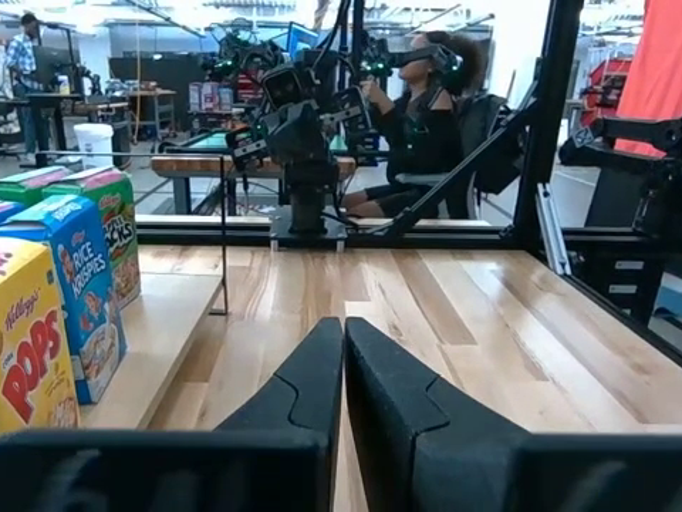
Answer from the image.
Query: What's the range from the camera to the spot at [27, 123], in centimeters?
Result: The camera is 440 cm from the spot at [27, 123].
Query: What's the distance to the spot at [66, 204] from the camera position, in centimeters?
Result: I'd say 29 cm.
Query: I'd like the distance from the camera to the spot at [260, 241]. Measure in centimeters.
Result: Approximately 76 cm.
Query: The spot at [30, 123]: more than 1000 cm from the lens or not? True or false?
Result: False.
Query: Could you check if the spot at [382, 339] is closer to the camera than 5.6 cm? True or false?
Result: False.
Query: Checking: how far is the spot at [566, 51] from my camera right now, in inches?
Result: About 27 in from the camera.
